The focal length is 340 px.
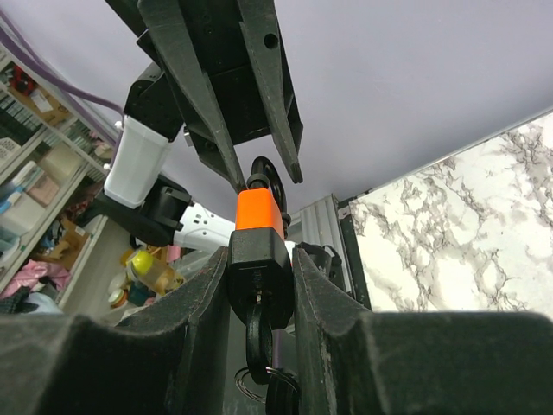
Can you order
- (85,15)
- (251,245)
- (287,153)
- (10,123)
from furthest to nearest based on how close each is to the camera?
(10,123)
(85,15)
(287,153)
(251,245)

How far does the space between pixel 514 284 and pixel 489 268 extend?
4.0cm

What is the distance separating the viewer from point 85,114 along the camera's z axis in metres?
0.654

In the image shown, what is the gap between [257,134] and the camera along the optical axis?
0.243 meters

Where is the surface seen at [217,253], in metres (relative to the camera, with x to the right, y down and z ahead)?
(-0.024, 0.017, 0.131)

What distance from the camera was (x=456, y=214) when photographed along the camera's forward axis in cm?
61.4

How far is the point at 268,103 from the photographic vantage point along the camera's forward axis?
0.184m

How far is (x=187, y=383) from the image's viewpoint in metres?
0.064

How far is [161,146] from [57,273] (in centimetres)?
193.1

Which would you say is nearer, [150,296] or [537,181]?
[537,181]

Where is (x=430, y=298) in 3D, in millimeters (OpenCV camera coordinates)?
(245, 144, 544)

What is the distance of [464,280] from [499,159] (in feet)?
0.861

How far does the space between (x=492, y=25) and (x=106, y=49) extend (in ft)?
2.239

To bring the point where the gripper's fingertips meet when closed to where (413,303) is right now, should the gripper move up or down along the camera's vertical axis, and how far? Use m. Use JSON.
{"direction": "down", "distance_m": 0.136}

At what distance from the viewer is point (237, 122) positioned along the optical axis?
0.233m

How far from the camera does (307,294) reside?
9.0cm

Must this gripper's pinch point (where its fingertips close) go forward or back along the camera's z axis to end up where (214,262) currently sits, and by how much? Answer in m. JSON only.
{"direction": "back", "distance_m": 0.028}

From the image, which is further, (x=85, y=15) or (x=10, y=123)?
(x=10, y=123)

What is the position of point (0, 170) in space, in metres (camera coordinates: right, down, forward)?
(-1.620, -0.224, 1.950)

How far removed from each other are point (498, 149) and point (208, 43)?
650 mm

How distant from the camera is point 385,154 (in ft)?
2.498

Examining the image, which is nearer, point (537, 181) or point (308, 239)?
point (537, 181)

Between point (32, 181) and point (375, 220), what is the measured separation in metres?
2.192

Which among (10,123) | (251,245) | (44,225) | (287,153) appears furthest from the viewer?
(10,123)

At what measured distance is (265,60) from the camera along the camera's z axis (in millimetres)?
187

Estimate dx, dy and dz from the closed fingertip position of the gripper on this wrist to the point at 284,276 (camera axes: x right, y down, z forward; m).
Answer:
(0.008, 0.003, -0.034)

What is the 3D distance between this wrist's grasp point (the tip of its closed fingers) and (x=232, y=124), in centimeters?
11.8
